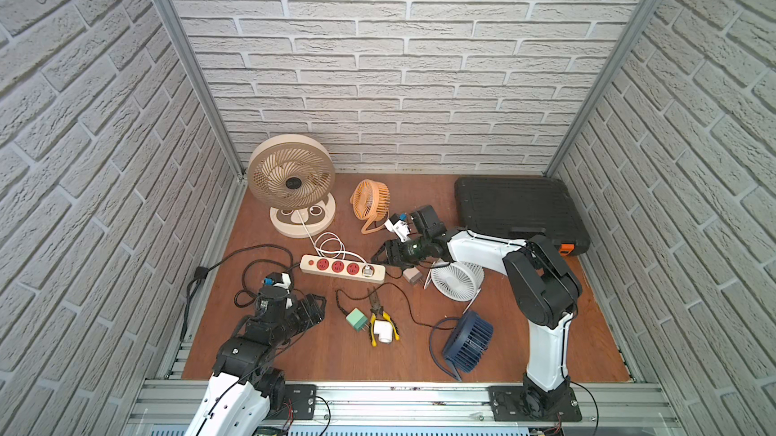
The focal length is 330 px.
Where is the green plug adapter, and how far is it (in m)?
(356, 318), 0.859 m
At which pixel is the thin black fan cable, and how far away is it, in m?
(346, 313), 0.878 m
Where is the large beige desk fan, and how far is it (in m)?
(293, 175), 0.873 m
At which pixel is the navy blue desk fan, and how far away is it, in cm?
(467, 341), 71.9 cm
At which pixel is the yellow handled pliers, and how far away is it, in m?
(376, 311), 0.886 m
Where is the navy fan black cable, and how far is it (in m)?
(450, 317), 0.886 m
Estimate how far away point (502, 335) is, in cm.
86.1
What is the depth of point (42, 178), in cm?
52.5
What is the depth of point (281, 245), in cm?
102.8
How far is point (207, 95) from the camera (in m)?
0.996
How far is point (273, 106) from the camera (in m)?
1.050
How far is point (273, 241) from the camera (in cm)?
104.6
